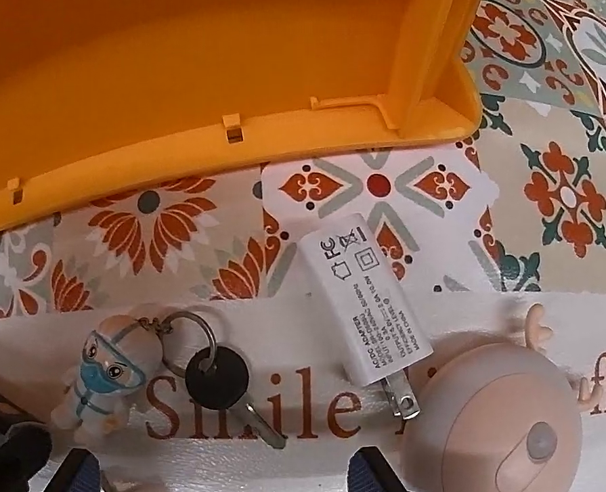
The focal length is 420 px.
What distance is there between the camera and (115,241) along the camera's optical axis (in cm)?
15.8

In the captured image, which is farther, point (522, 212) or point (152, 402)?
point (522, 212)

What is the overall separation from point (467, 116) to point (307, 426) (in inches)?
5.26

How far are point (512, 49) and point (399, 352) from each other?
0.18 metres

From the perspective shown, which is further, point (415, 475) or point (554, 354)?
point (554, 354)

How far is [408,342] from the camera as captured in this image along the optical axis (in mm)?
111

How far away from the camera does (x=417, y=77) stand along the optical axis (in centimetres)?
11.8

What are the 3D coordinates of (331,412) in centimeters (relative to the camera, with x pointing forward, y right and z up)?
(13.9, 1.1, -5.8)

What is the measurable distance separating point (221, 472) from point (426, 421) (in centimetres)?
7.6

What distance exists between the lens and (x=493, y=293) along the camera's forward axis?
15.2 cm

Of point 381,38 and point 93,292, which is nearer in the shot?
point 381,38

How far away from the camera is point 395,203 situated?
0.16m

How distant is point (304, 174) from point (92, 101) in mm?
83

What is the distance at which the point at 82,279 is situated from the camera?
0.503 ft

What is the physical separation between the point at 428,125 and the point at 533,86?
0.285 ft

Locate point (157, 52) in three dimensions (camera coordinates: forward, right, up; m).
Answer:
(0.108, -0.038, 0.059)

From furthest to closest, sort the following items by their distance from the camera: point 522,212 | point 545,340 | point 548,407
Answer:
point 522,212 → point 545,340 → point 548,407

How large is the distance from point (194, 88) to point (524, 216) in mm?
136

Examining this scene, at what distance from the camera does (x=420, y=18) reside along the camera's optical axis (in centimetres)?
10.0

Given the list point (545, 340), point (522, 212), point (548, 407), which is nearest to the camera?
point (548, 407)

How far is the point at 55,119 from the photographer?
0.12 meters

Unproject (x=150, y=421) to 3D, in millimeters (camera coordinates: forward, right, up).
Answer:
(137, -56, -64)

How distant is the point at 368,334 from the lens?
0.11m
